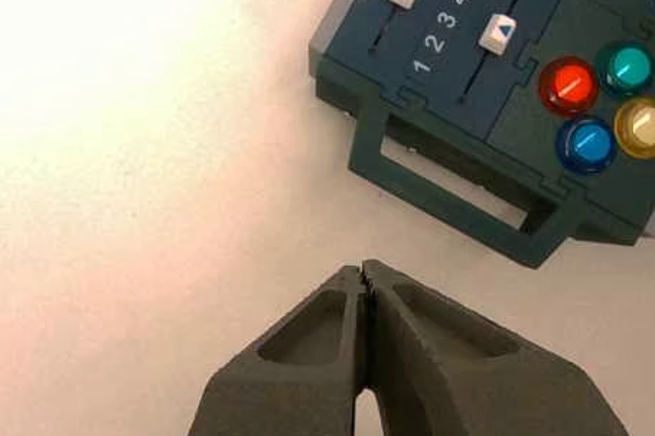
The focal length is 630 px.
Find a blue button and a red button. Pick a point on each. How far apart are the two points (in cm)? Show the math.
Blue button: at (583, 142), depth: about 32.9 cm
Red button: at (566, 83), depth: about 33.0 cm
Difference in the image plane: about 3.3 cm
Depth difference = 33.0 - 32.9 = 0.1 cm
Distance = sqrt(difference in the image plane^2 + depth difference^2) = sqrt(3.3^2 + 0.1^2) = 3.3 cm
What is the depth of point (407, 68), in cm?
33.9
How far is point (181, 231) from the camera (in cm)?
42.0
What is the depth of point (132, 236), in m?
0.419
